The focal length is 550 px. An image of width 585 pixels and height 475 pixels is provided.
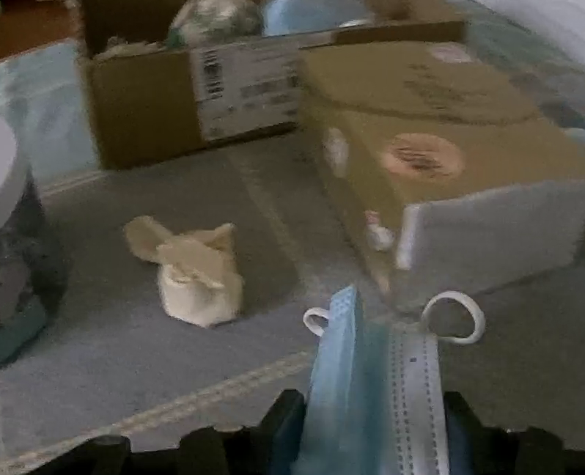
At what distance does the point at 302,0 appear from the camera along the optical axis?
0.306 m

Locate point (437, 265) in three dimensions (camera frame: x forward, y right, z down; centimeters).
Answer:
(20.1, 5.5, 1.0)

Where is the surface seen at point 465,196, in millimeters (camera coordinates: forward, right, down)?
(184, 60, -15)

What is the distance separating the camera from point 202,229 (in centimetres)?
26.0

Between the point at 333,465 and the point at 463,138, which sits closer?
the point at 333,465

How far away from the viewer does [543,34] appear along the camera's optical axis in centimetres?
45.4

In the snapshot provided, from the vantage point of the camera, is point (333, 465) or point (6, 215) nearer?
point (333, 465)

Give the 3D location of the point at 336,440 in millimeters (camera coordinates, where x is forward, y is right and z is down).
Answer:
(126, 10, 49)

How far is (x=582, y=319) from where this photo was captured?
0.215 metres

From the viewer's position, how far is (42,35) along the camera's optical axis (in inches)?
23.12

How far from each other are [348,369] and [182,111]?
0.616 ft

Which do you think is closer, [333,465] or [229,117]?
[333,465]

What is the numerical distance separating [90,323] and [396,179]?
0.140 metres

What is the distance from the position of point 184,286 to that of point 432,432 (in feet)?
0.377

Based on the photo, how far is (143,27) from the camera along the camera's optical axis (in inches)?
14.26

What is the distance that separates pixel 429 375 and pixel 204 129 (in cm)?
20.1

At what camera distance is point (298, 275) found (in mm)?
238

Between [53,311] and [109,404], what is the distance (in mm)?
56

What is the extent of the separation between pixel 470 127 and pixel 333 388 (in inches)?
5.13

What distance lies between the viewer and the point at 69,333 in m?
0.219

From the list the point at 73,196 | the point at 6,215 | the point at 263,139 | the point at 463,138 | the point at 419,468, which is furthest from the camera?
the point at 263,139

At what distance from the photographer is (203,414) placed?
0.630 feet

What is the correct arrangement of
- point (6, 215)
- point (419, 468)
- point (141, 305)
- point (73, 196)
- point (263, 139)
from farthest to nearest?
point (263, 139) → point (73, 196) → point (141, 305) → point (6, 215) → point (419, 468)
